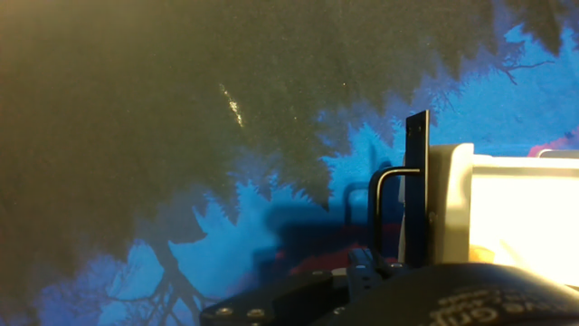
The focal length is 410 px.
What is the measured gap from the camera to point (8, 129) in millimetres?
367

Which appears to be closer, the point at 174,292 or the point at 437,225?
the point at 437,225

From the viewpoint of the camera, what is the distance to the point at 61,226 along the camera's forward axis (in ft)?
1.23

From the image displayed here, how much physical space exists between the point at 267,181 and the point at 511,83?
26.5 centimetres

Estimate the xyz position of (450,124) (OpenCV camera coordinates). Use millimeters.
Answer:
(155, -40, 410)

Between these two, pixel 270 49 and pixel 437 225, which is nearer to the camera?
pixel 437 225

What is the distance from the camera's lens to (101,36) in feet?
1.22

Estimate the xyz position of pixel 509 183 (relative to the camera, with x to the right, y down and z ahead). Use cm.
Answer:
(16.1, 1.4, 30.9)

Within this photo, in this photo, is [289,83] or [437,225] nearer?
[437,225]

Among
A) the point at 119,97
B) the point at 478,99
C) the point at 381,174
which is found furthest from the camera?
the point at 478,99

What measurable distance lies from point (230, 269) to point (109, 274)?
11.1 cm

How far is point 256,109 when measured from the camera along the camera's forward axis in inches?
15.36

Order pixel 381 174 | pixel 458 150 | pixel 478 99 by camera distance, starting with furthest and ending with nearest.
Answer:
pixel 478 99
pixel 381 174
pixel 458 150

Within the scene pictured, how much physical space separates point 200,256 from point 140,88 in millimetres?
166

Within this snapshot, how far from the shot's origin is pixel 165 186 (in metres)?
0.38

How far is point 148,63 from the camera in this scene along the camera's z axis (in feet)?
1.24

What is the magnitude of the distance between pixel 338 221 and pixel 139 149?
0.658 feet

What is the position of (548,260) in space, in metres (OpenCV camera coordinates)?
(0.198, 0.075, 0.321)

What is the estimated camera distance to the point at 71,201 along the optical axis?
37.5 centimetres

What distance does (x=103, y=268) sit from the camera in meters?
0.38

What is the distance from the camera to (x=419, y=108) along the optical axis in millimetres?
407

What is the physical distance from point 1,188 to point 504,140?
0.48 metres

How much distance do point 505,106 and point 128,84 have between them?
0.37 m
